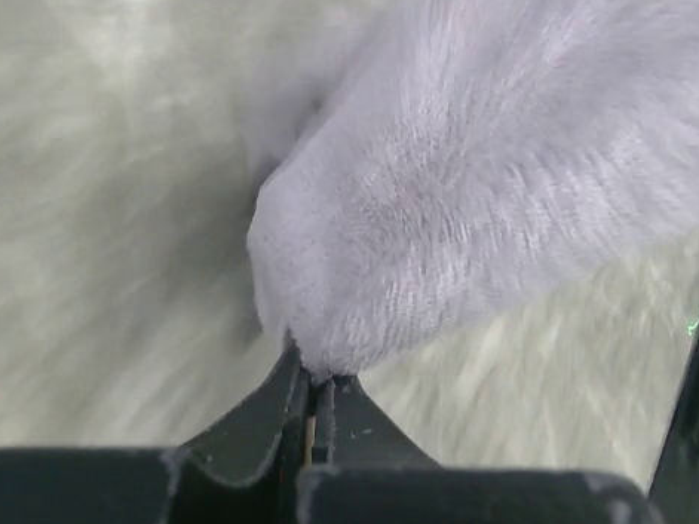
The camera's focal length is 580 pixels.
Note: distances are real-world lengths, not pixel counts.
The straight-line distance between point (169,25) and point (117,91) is 4.2 cm.
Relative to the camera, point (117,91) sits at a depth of 25.4 cm.
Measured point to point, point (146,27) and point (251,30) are 5.1 cm apart.
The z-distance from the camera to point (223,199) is 27.1 cm.
